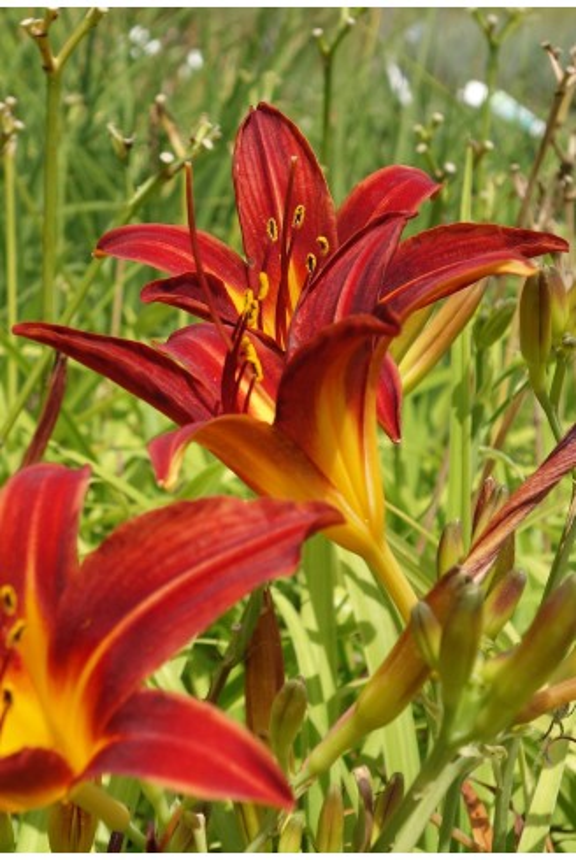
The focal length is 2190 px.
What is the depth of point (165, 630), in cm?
40.8
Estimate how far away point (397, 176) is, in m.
0.54
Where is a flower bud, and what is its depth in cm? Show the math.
Pixel: (385, 685)
Opposite edges: (302, 783), (466, 576)
Size in the image = √((466 - 302)² + (783 - 576)²) = 264 px
Physical size ≈ 5.3 cm
Depth = focal length × physical size / size in the image = 2190 × 5.3 / 264 = 44.0 cm
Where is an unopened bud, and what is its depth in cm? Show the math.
Pixel: (460, 643)
Opposite edges: (446, 709), (473, 581)
Size in the image = √((473 - 446)² + (709 - 581)²) = 131 px
Physical size ≈ 2.5 cm
Depth = focal length × physical size / size in the image = 2190 × 2.5 / 131 = 41.8 cm
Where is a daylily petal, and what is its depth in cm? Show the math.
Pixel: (167, 588)
Opposite edges: (55, 669), (322, 504)
Size in the image = √((322 - 55)² + (669 - 504)²) = 314 px
Physical size ≈ 5.9 cm
Depth = focal length × physical size / size in the image = 2190 × 5.9 / 314 = 41.1 cm
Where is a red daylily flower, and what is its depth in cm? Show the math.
Pixel: (318, 248)
Opposite edges: (100, 241), (564, 248)
Size in the image = √((564 - 100)² + (248 - 241)²) = 464 px
Physical size ≈ 11.2 cm
Depth = focal length × physical size / size in the image = 2190 × 11.2 / 464 = 52.9 cm
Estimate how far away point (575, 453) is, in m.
0.48
